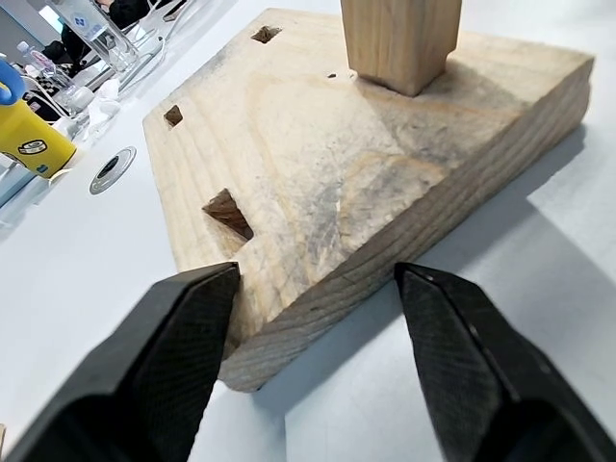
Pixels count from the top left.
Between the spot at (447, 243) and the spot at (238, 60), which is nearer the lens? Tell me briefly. the spot at (447, 243)
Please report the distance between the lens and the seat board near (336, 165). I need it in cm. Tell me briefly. Approximately 10.3 cm.
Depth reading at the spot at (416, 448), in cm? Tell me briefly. Roughly 7.9 cm from the viewpoint.
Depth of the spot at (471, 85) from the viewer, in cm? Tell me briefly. It's 9.5 cm away.
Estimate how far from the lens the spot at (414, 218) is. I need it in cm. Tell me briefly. The camera is 8.6 cm from the spot at (414, 218).
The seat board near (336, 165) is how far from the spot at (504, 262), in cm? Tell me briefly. Roughly 6.4 cm in a straight line.
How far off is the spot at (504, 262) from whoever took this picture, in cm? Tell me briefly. 9.4 cm from the camera.
